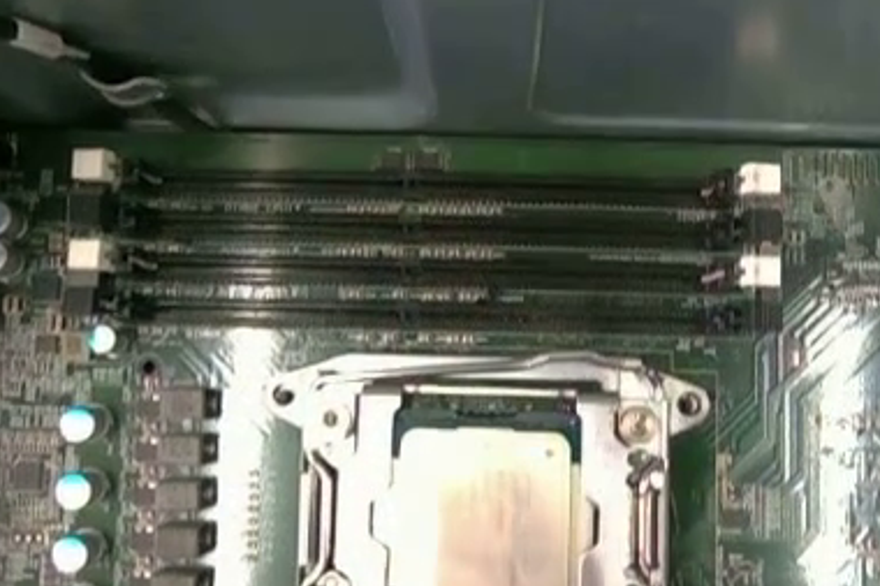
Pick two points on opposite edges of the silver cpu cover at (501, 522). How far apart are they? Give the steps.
Actual size: about 8.3 cm
Edge pixels: (301, 521), (669, 524)
Apparent size = sqrt((669 - 301)^2 + (524 - 521)^2) = 368 px
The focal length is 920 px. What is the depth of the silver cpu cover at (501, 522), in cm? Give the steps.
Distance from the camera = focal length * actual size / apparent size = 920 * 8.3 / 368 = 20.8 cm
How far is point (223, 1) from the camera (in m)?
0.16
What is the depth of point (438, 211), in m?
0.22
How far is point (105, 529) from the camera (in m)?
0.21
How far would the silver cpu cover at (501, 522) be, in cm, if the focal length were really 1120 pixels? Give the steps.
Distance from the camera = focal length * actual size / apparent size = 1120 * 8.3 / 368 = 25.3 cm
